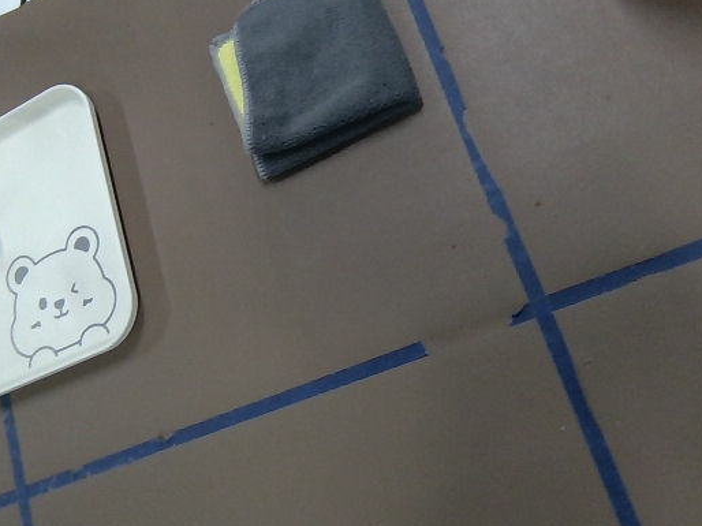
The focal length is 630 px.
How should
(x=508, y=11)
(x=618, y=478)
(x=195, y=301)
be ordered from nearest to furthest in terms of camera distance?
(x=618, y=478) → (x=508, y=11) → (x=195, y=301)

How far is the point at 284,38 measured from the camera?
43.7cm

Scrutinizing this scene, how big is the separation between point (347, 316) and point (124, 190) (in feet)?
0.68

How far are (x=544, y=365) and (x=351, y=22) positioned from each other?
251mm

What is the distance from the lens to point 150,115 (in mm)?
482

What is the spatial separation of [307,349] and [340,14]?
0.735 ft

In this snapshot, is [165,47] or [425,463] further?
[165,47]

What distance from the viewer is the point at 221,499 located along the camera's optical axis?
0.41m

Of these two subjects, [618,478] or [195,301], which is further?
[195,301]

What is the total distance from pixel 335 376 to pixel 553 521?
5.84 inches

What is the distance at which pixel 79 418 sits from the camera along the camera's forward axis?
0.46 m

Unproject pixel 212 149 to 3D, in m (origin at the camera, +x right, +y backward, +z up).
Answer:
(-0.101, -0.458, 0.083)

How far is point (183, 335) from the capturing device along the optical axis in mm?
439

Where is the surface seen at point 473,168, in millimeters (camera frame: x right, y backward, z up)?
(75, -391, 58)

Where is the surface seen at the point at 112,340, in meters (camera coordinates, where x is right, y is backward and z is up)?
(-0.171, -0.449, -0.056)

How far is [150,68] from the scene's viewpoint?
490 millimetres

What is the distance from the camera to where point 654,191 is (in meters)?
0.35

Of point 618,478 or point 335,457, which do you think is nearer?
point 618,478

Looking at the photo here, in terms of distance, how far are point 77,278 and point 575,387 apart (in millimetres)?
360

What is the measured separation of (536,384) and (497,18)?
0.23 metres

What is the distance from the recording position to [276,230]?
0.43 m

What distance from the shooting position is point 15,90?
1.755 feet

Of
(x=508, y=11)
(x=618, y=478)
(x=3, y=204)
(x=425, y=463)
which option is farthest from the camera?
(x=3, y=204)
